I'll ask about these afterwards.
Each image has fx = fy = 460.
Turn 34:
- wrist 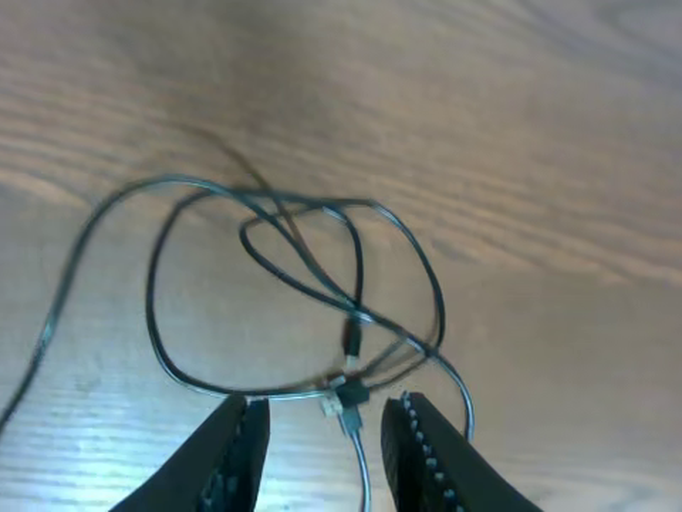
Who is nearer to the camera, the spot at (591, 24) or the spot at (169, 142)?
The spot at (169, 142).
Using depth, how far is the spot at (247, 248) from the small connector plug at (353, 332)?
0.096 meters.
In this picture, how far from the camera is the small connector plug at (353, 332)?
0.333 meters.
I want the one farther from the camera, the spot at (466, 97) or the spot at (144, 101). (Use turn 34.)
The spot at (466, 97).
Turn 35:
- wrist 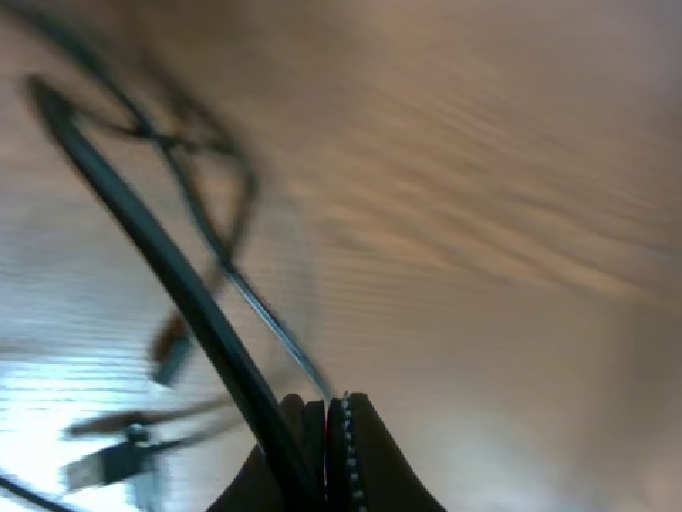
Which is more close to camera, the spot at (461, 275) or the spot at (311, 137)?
The spot at (311, 137).
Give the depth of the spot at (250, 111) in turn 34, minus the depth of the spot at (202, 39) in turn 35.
0.149 meters.
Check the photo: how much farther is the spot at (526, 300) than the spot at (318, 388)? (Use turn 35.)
0.061 meters.
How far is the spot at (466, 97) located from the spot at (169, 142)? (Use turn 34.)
0.234 meters.
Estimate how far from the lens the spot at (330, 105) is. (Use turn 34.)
0.339 meters.
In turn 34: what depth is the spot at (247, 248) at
0.313 meters.
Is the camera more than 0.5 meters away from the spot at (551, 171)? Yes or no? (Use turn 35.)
No.
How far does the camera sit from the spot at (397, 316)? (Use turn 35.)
0.251 meters.
